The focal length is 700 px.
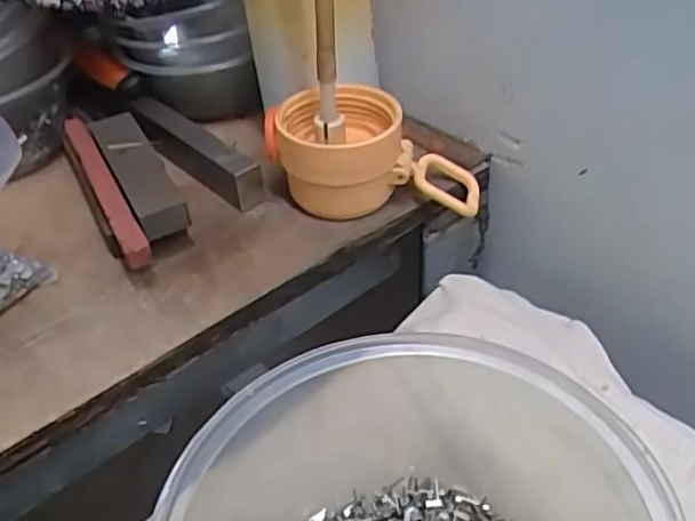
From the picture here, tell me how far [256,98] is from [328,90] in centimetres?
11.7

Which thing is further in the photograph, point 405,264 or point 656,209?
point 405,264

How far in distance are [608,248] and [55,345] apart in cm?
29.1

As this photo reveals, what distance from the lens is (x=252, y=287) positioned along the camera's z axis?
328 millimetres

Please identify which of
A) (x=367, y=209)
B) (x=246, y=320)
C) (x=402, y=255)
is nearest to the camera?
(x=246, y=320)

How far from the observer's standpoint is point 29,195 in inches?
16.05

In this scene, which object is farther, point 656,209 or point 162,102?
point 162,102

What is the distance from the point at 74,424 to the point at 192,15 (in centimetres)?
22.4

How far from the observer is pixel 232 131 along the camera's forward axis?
17.61 inches

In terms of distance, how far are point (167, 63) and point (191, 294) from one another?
0.529ft

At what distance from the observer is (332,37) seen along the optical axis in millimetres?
328

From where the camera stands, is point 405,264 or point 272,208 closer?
point 272,208

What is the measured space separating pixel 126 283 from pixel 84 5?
6.18 inches

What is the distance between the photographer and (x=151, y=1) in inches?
16.21

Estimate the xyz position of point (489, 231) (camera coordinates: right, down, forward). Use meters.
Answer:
(0.085, -0.017, 0.417)

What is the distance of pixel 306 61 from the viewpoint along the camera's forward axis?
0.363m

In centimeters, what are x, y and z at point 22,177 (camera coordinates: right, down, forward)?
(-19.8, -5.0, 42.5)

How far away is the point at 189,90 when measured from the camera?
1.399 ft

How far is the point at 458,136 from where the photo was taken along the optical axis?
0.406m

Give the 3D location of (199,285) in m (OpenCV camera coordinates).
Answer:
(-0.071, 0.012, 0.336)

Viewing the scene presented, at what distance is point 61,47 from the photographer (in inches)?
15.81

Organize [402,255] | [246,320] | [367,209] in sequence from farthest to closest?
[402,255] → [367,209] → [246,320]
